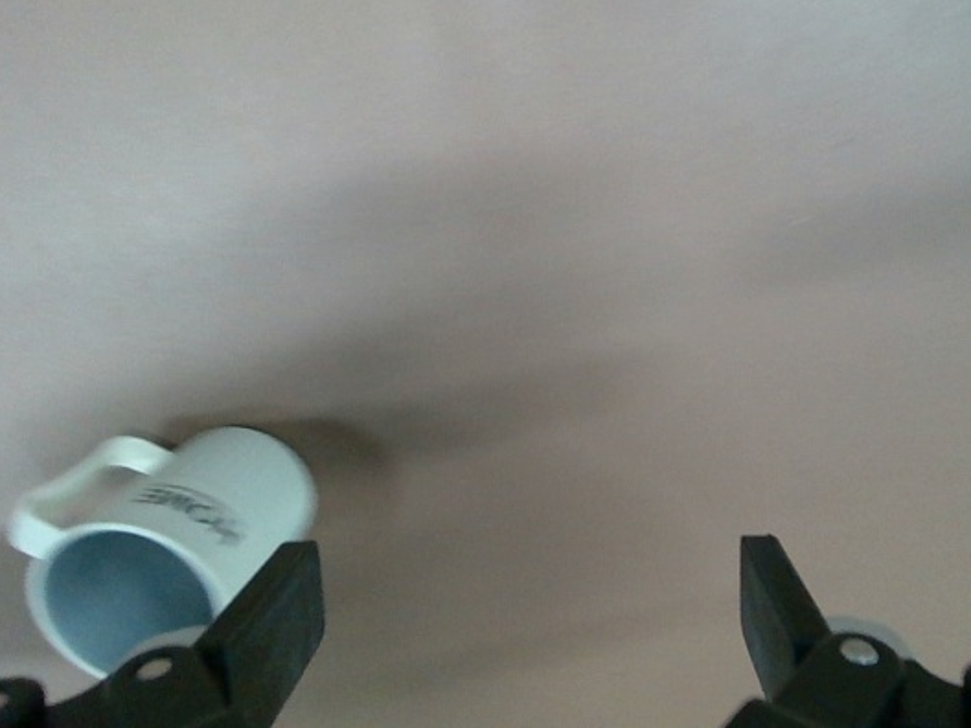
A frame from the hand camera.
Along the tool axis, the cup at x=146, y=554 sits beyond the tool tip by 131 millimeters.
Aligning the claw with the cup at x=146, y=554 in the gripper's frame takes 174 millimeters left and 68 millimeters down.
